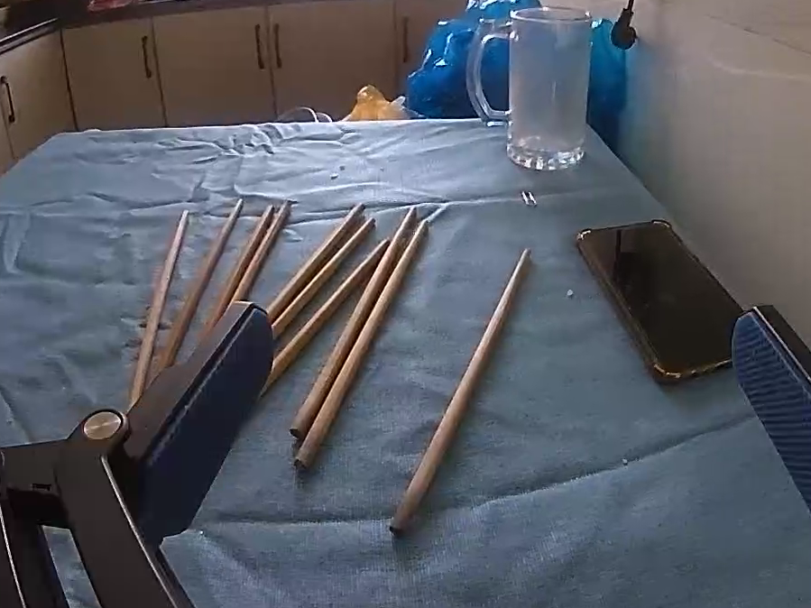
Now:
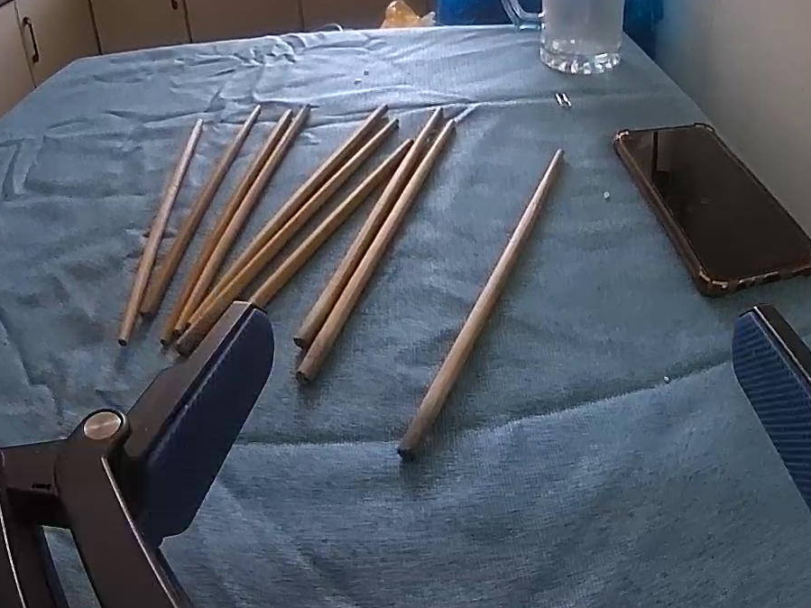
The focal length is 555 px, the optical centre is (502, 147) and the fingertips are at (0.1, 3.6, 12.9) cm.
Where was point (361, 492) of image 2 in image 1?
[359, 564]
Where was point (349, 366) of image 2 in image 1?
[341, 455]
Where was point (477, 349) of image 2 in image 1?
[456, 438]
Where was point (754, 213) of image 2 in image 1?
[707, 307]
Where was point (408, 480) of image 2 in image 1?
[400, 553]
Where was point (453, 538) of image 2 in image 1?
[441, 601]
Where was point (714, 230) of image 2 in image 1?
[669, 325]
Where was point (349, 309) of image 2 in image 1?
[338, 403]
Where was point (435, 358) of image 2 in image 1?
[418, 447]
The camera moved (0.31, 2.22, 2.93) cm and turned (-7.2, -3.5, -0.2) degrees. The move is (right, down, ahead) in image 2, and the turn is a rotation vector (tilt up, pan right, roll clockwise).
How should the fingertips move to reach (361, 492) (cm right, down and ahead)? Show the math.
Same point in image 1: (359, 564)
Lens distortion: too large to triangulate
Depth by eye ≈ 16.6 cm
Right of the camera ≈ -5.1 cm
Down from the camera ≈ 12.4 cm
From the fingertips = (right, down, depth) - fingertips = (-5.1, 12.4, 16.6) - (0.1, 3.6, 12.9) = (-5.2, 8.8, 3.7) cm
Would closing now pinch that exact spot? no
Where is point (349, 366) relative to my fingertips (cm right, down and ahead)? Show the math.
Same point in image 1: (341, 455)
Lens distortion: too large to triangulate
Depth by eye ≈ 21.9 cm
Right of the camera ≈ -6.6 cm
Down from the camera ≈ 9.4 cm
From the fingertips = (right, down, depth) - fingertips = (-6.6, 9.4, 21.9) - (0.1, 3.6, 12.9) = (-6.7, 5.8, 9.0) cm
Would closing now pinch that exact spot? no
